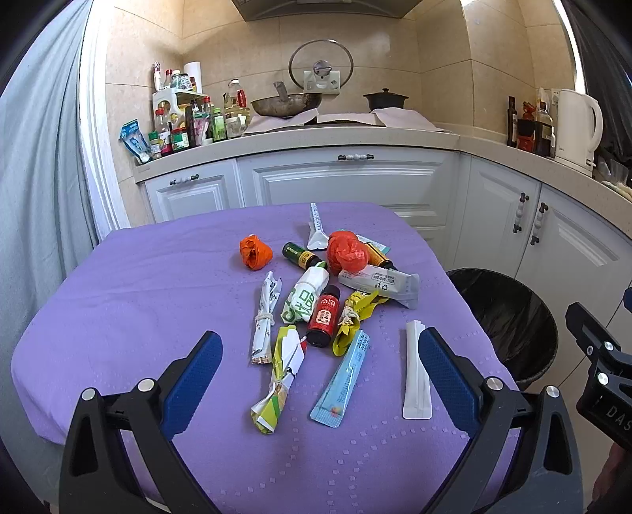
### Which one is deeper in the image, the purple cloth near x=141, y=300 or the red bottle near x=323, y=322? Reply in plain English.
Of the red bottle near x=323, y=322 and the purple cloth near x=141, y=300, the one sitting further away is the purple cloth.

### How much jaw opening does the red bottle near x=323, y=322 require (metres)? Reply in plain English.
The width across the red bottle near x=323, y=322 works out to 0.024 metres.

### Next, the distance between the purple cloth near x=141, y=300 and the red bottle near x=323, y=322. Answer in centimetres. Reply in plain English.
The distance from the purple cloth near x=141, y=300 to the red bottle near x=323, y=322 is 26.6 centimetres.

